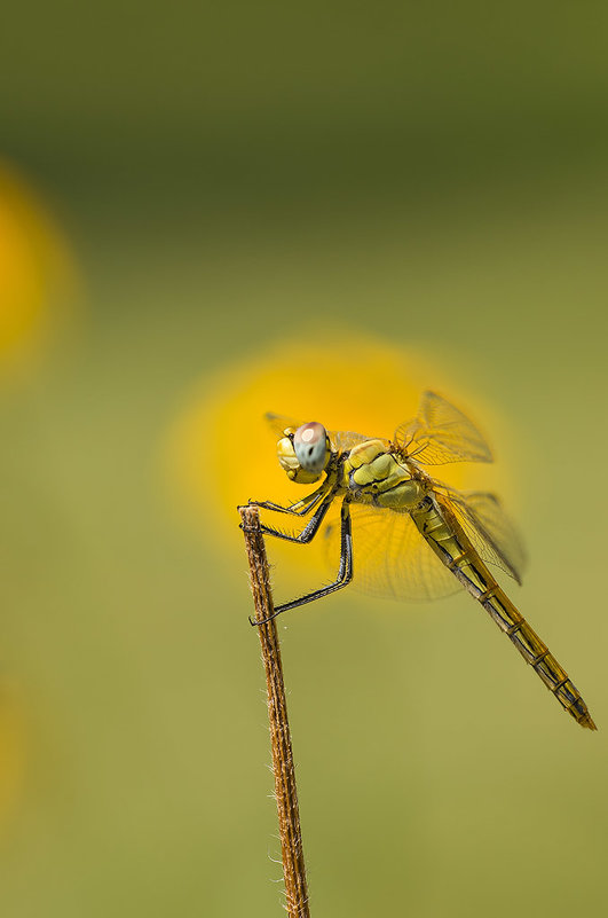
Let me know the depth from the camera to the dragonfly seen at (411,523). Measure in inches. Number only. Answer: 3.4
